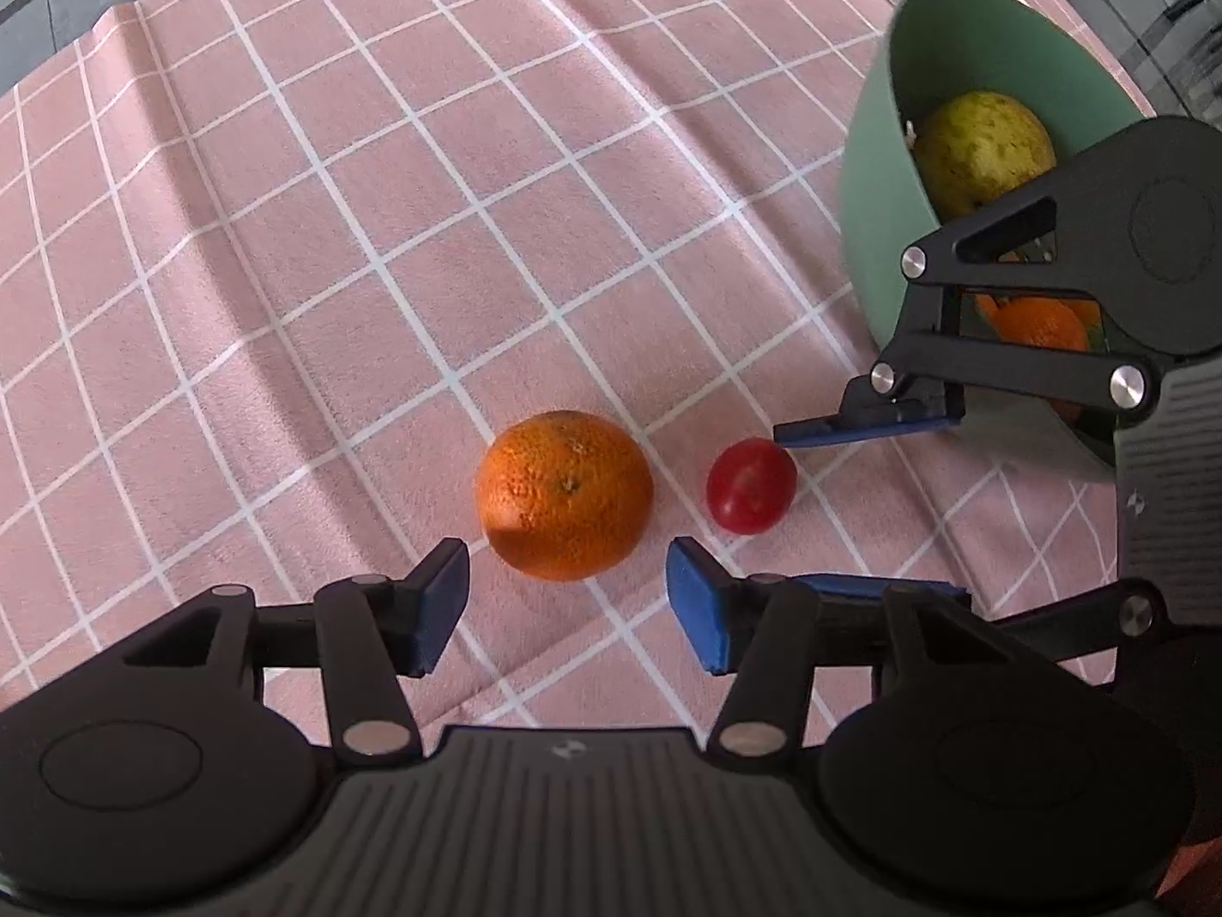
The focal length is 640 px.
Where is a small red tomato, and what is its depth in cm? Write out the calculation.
Position in the image: (750, 483)
Edge pixels: (751, 438), (751, 535)
Size in pixels = 535 - 438 = 97 px
Actual size ≈ 2.8 cm
Distance = focal length × actual size / size in pixels = 640 × 2.8 / 97 = 18.5 cm
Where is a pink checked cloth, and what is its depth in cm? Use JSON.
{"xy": [306, 211], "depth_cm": 19.8}
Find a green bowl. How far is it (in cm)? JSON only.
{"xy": [892, 186], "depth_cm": 14.9}
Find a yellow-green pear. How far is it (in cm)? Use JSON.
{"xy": [985, 151], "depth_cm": 18.0}
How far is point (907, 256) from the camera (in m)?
0.13
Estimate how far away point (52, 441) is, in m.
0.17
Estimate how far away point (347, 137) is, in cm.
20.6
